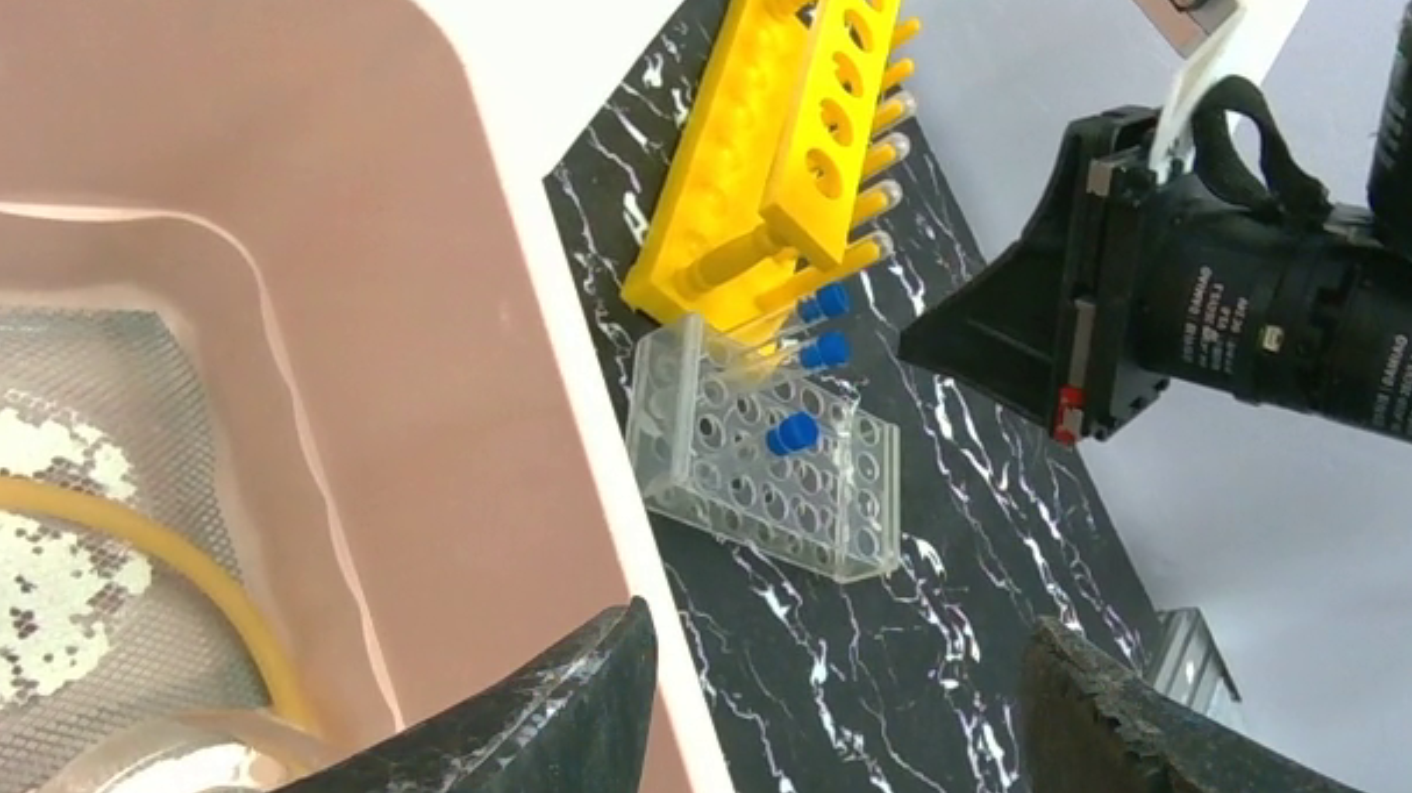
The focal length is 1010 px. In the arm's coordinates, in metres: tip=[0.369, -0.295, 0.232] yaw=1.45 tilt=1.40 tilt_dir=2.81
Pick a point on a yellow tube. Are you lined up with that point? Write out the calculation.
Yellow tube: pixel (147, 536)
Spot straight below the gripper: (265, 772)
Offset right in the image: about -0.045 m
Offset up in the image: about 0.052 m
Image right, in the arm's axes = (cos(yaw), sin(yaw)) = (cos(1.45), sin(1.45)) = (0.121, 0.993)
Image up, in the arm's axes = (-sin(yaw), cos(yaw)) = (-0.993, 0.121)
Move = offset right * image right + offset up * image up = -0.045 * (0.121, 0.993) + 0.052 * (-0.993, 0.121) = (-0.057, -0.038) m
Target = tip + move = (0.369, -0.295) + (-0.057, -0.038) = (0.312, -0.333) m
Length of the move = sqrt((-0.057)^2 + (-0.038)^2) = 0.069 m
Lined up (within 0.02 m)? 0.069 >= 0.02, so no
